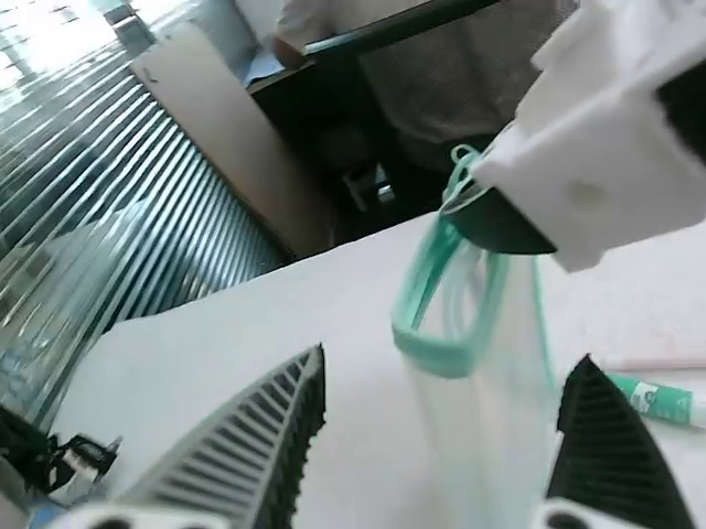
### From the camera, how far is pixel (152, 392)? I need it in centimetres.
48.0 centimetres.

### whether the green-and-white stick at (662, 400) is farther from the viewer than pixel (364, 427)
No.

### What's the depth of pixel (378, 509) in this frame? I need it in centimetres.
32.4 centimetres.

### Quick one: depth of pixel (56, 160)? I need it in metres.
0.737 metres.

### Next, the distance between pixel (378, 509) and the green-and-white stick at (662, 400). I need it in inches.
7.4 inches.

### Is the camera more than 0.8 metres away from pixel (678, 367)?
No.

